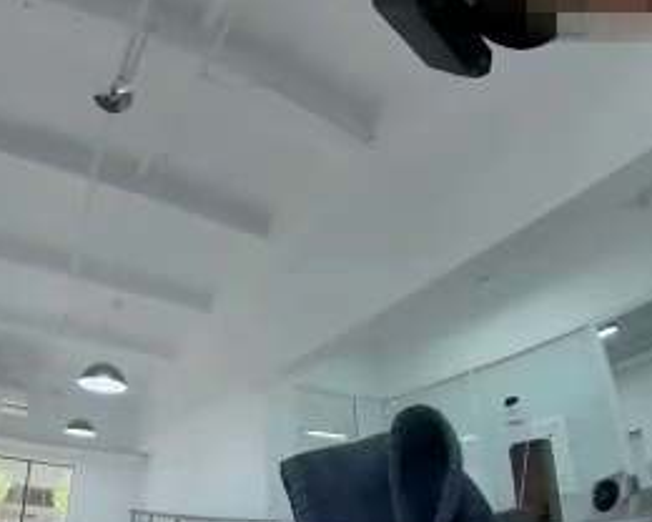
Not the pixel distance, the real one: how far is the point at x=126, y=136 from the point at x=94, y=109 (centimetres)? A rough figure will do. 39 cm
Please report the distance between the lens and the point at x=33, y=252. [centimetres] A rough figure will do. 389 cm
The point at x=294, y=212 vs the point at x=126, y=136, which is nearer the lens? the point at x=126, y=136
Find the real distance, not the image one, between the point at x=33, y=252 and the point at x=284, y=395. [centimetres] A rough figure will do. 363 cm
